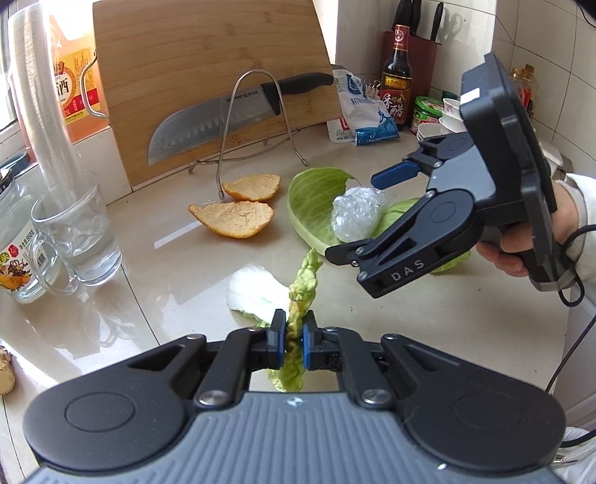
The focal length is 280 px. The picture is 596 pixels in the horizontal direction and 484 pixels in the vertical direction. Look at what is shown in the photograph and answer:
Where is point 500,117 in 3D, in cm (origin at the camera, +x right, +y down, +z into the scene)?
(8.5, -5.5, 8.2)

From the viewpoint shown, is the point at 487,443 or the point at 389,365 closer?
the point at 487,443

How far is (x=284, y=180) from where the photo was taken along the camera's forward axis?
0.38 metres

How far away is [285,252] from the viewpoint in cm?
27.9

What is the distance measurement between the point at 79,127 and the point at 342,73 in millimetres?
445

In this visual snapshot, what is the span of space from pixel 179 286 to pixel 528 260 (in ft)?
0.97

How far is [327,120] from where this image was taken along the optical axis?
0.42 m

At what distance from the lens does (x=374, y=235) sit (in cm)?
25.3

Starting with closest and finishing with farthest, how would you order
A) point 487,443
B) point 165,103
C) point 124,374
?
point 487,443
point 124,374
point 165,103

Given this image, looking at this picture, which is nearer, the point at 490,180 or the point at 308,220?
the point at 490,180

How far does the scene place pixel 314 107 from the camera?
0.40 m

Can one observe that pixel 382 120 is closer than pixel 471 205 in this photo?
No

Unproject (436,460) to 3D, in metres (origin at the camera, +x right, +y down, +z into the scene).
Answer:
(0.027, 0.041, 0.037)

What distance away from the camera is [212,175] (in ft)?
1.26

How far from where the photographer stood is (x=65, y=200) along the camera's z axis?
220 mm

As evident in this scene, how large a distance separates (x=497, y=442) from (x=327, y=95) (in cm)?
47.3

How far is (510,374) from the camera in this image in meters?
0.18

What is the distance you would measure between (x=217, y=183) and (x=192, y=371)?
29.3cm

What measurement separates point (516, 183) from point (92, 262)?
0.33 m

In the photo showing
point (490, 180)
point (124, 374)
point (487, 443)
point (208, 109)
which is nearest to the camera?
point (487, 443)

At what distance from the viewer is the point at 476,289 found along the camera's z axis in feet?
0.81

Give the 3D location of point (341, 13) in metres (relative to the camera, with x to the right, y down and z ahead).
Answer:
(0.093, -0.477, 0.401)

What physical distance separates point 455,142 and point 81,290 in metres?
0.39
